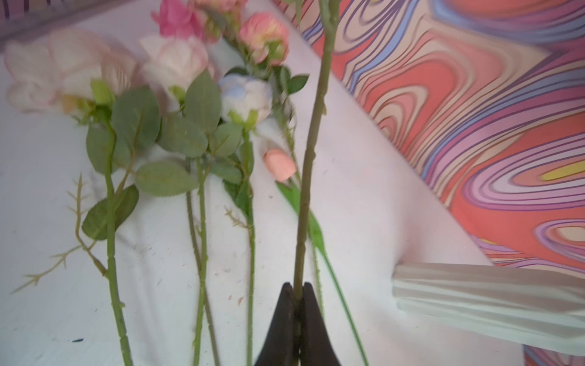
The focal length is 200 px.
The range from the camera to pixel (216, 329) is 21.1 cm.
The segment joining pixel (218, 39) and pixel (216, 221) has a length of 24.8 cm.
Pixel (189, 156) lies at roughly 22.0 cm from the camera.
Relative to the camera, pixel (291, 324) sits at a depth of 7.0 cm.
The camera sees pixel (218, 39) at a depth of 30.1 cm.
The z-distance from the camera to pixel (231, 272) is 23.2 cm.
